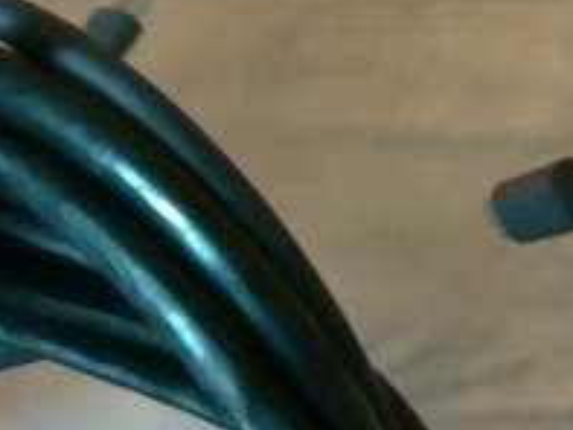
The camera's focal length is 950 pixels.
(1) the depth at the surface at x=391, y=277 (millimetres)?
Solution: The depth is 418 mm.
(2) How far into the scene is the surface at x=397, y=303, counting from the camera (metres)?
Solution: Somewhere near 0.417 m.
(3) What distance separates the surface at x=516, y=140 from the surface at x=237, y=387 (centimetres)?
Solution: Best guess: 29.9 cm.
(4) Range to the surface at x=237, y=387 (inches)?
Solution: It's roughly 3.2 in from the lens.
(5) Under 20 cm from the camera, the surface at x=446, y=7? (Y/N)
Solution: N
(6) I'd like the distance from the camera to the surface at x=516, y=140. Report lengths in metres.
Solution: I'd estimate 0.363 m.
